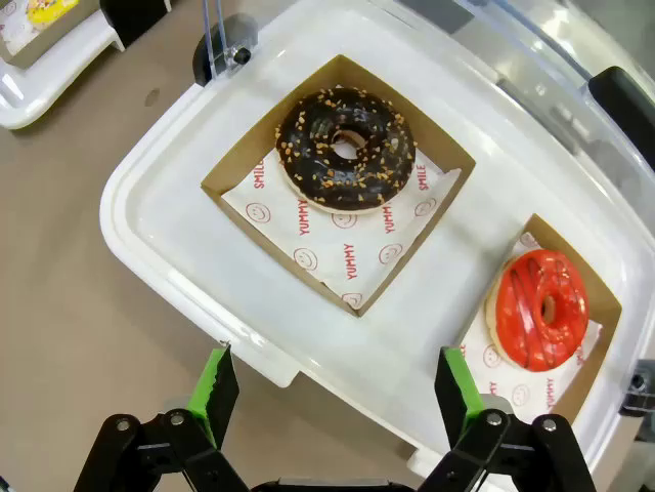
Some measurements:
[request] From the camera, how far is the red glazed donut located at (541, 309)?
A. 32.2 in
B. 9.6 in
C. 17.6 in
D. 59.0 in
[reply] B. 9.6 in
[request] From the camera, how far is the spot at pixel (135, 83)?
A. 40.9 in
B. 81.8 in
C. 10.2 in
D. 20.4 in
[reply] C. 10.2 in
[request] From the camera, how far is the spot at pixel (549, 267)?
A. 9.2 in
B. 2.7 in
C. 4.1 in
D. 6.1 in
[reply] A. 9.2 in
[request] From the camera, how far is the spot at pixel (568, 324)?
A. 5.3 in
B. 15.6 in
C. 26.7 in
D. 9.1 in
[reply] D. 9.1 in
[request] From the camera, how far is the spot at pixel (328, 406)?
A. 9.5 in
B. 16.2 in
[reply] A. 9.5 in
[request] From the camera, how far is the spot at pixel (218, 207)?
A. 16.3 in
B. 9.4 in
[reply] B. 9.4 in
